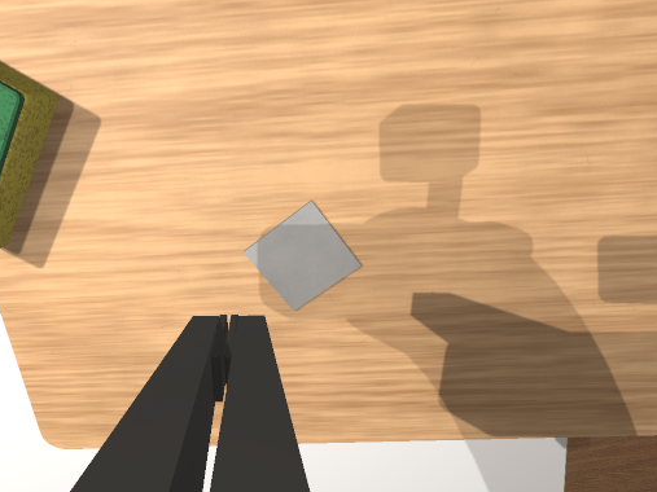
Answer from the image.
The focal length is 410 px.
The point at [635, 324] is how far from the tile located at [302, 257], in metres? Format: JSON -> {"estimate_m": 0.224}
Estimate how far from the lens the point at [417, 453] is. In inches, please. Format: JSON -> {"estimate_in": 12.8}
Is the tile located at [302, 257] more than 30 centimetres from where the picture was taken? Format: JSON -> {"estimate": false}
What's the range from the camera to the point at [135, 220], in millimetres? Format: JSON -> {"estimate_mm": 235}
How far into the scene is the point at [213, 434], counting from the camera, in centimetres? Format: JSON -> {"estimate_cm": 29.6}
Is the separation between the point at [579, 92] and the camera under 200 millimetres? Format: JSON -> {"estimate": false}
